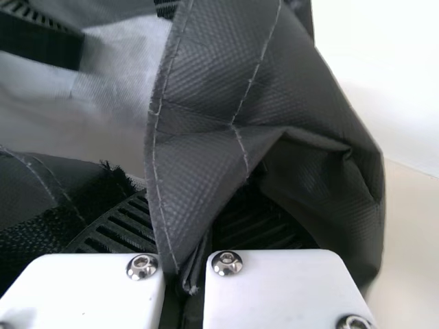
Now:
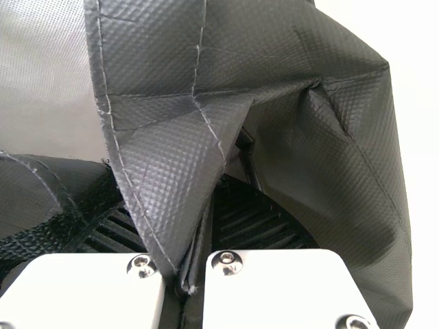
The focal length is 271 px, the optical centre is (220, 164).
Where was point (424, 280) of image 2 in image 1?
[398, 312]
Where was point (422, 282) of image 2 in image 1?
[396, 314]
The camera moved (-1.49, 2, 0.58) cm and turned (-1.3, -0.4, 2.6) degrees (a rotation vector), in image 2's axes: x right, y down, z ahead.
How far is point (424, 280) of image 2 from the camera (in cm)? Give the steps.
Same point in image 1: (398, 312)
Lens distortion: small
Corrected for the turn = (398, 312) rotated by (1.3, 0.4, -2.6) degrees = (405, 297)
Disparity in x = 405 - 424 = -19 px
Pixels from centre = 405 - 220 = 185 px
Depth = (focal length · move right - pixels from centre · move ahead) / disparity = (271 · (-1.49) - 185 · 0.58) / (-19) = (-403.79 - 107.3) / (-19) = -511.09 / (-19) = 26.9 cm
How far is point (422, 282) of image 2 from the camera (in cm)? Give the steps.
Same point in image 1: (396, 314)
Lens distortion: small
Corrected for the turn = (396, 314) rotated by (1.3, 0.4, -2.6) degrees = (403, 299)
Disparity in x = 403 - 422 = -19 px
Pixels from centre = 403 - 220 = 183 px
Depth = (focal length · move right - pixels from centre · move ahead) / disparity = (271 · (-1.49) - 183 · 0.58) / (-19) = (-403.79 - 106.14) / (-19) = -509.93 / (-19) = 26.8 cm
